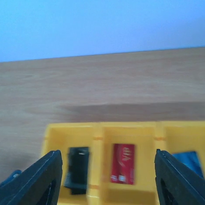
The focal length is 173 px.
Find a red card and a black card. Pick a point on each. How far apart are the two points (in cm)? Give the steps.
Red card: pixel (123, 163), depth: about 38.4 cm
Black card: pixel (78, 167), depth: about 40.1 cm
Difference across the image: about 10.6 cm
Depth difference = 40.1 - 38.4 = 1.7 cm
Distance = sqrt(difference across the image^2 + depth difference^2) = sqrt(10.6^2 + 1.7^2) = 10.7 cm
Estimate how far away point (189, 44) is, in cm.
47.5
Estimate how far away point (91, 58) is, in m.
0.539
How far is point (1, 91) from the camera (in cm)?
55.8
